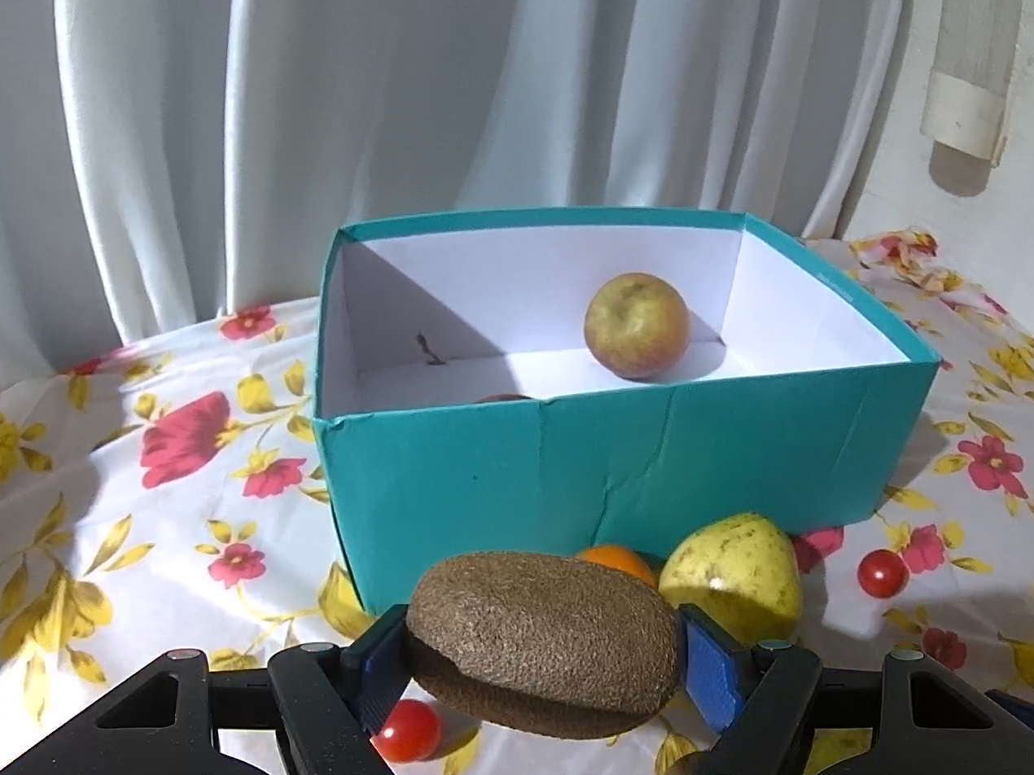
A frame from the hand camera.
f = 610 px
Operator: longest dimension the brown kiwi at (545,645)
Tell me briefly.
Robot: Probably 6.1 cm.
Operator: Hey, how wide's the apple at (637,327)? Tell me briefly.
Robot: About 7.1 cm across.
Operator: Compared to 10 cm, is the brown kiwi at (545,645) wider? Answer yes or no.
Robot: no
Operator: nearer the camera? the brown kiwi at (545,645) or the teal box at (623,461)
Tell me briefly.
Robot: Should be the brown kiwi.
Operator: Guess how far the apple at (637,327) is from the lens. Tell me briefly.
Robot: 37.1 cm or so.
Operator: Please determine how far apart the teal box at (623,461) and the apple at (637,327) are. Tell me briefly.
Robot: approx 16.7 cm
